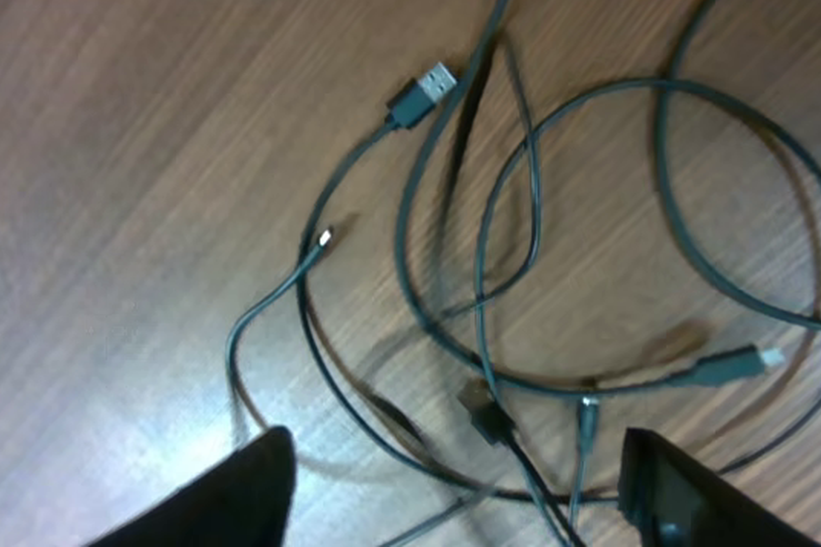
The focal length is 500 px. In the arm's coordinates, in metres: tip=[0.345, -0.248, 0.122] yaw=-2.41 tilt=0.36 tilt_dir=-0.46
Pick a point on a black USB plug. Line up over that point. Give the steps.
Black USB plug: at (414, 103)
Where the gripper would land: (507, 321)
Gap right in the image ~ -0.041 m
Gap up in the image ~ 0.095 m
Image right, in the arm's axes = (cos(yaw), sin(yaw)) = (cos(-2.41), sin(-2.41)) = (-0.744, -0.668)
Image up, in the arm's axes = (-sin(yaw), cos(yaw)) = (0.668, -0.744)
Move = gap right * image right + gap up * image up = -0.041 * (-0.744, -0.668) + 0.095 * (0.668, -0.744) = (0.094, -0.043) m
Goal = tip + move = (0.345, -0.248) + (0.094, -0.043) = (0.439, -0.291) m
Distance to move = sqrt(0.094**2 + (-0.043)**2) = 0.103 m
Lined up before moving (within 0.02 m)? 0.103 >= 0.02, so no
